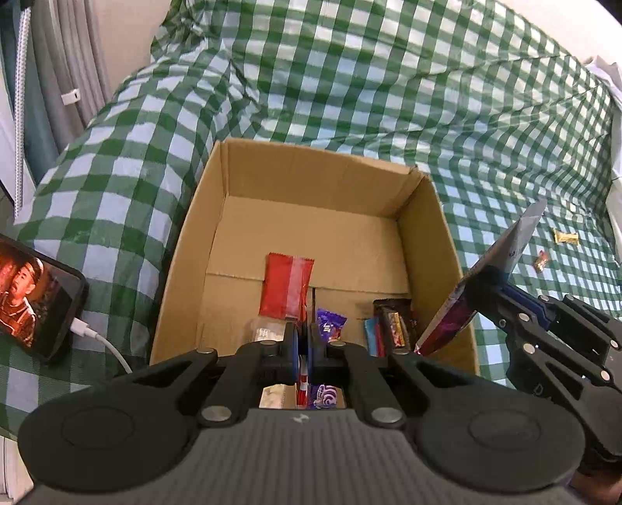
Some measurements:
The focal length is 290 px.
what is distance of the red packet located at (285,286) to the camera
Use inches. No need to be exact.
13 inches.
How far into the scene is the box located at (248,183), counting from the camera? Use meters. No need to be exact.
0.38 meters.
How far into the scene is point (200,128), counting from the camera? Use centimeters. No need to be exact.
35 centimeters.
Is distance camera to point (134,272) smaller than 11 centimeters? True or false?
False.
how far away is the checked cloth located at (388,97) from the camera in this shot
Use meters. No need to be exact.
0.50 meters.
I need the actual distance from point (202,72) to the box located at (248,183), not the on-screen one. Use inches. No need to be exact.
9 inches.
